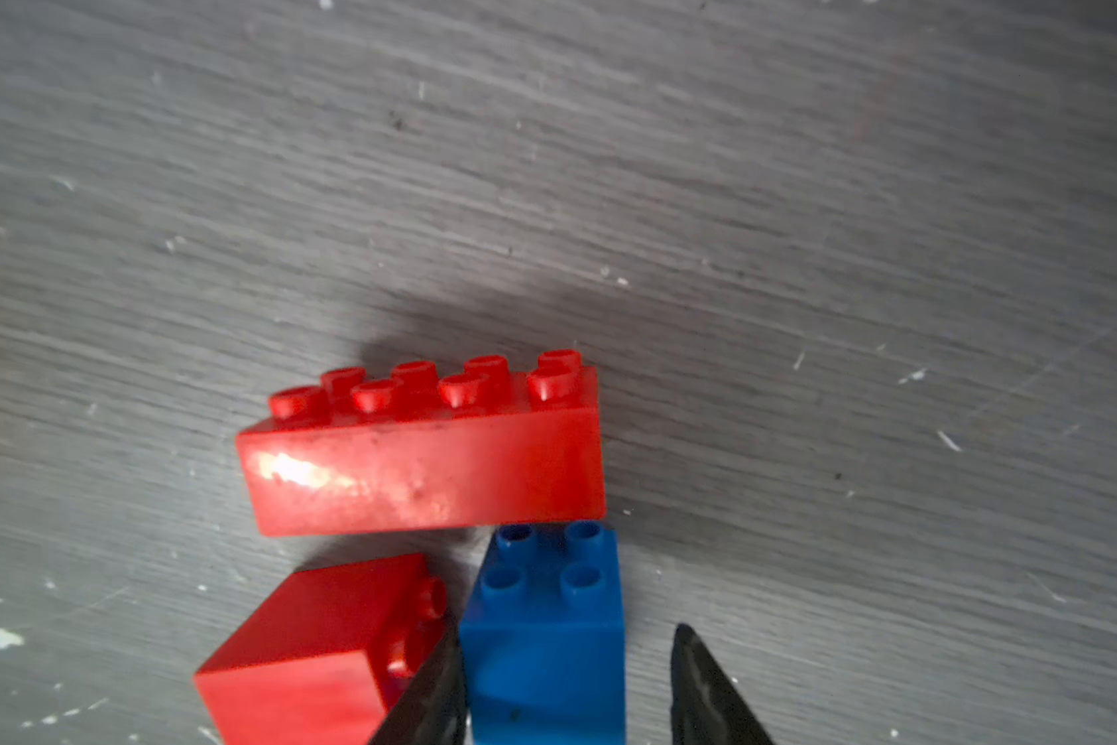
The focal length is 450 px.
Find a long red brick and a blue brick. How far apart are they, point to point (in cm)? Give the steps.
Long red brick: pixel (425, 465), depth: about 8.0 cm
Blue brick: pixel (546, 680), depth: about 7.8 cm
Gap across the image: about 4.1 cm
Depth gap = 8.0 - 7.8 = 0.2 cm
Straight-line distance = sqrt(gap across the image^2 + depth gap^2) = sqrt(4.1^2 + 0.2^2) = 4.1 cm
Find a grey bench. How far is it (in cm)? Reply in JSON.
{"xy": [859, 198], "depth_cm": 9.2}
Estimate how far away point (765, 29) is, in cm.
8.6
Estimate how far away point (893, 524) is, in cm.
10.9
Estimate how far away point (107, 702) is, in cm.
13.4
